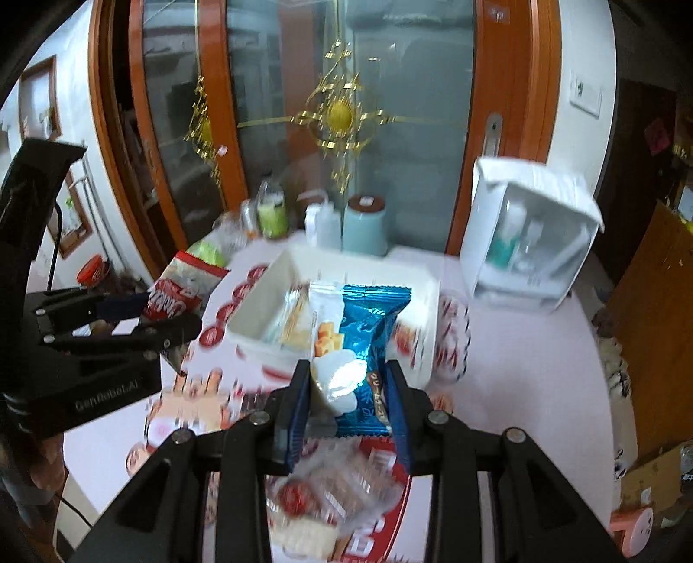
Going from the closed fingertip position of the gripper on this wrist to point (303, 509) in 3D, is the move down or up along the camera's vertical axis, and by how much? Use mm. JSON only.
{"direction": "down", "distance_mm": 224}

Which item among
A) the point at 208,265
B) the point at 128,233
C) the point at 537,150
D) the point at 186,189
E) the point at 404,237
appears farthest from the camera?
the point at 128,233

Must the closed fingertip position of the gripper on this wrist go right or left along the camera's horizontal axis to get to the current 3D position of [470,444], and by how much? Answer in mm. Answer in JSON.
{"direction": "right", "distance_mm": 34}

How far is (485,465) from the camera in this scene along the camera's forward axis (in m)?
0.062

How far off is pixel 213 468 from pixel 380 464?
324mm

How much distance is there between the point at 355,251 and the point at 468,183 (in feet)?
1.047

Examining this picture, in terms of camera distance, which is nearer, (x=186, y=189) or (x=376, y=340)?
(x=376, y=340)

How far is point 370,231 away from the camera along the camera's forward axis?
1.905ft

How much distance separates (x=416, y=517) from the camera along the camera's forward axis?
0.256m

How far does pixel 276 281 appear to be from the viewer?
51.7 cm

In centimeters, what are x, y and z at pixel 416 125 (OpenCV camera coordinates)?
(15.4, -38.6, 48.8)

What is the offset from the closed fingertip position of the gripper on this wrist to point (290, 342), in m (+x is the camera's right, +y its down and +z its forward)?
(-0.093, 0.036, 0.293)

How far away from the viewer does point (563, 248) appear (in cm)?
38.1

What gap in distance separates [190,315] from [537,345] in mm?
583

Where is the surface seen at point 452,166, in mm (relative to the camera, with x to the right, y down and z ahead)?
(246, -308, 529)

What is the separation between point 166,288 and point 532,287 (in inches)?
22.38

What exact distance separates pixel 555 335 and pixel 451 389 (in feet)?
1.014

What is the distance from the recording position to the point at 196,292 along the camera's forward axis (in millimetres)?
155

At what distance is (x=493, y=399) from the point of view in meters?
0.375

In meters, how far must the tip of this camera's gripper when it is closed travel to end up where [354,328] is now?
0.027

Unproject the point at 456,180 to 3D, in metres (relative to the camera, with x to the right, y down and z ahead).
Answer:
(0.261, -0.281, 0.552)

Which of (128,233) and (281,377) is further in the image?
(128,233)

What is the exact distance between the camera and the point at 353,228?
586 millimetres

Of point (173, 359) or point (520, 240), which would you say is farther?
point (520, 240)

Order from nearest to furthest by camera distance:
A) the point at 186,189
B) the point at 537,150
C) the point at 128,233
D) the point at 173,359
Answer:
the point at 173,359
the point at 537,150
the point at 186,189
the point at 128,233

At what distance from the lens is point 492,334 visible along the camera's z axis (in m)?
0.471

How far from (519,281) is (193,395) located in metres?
0.637
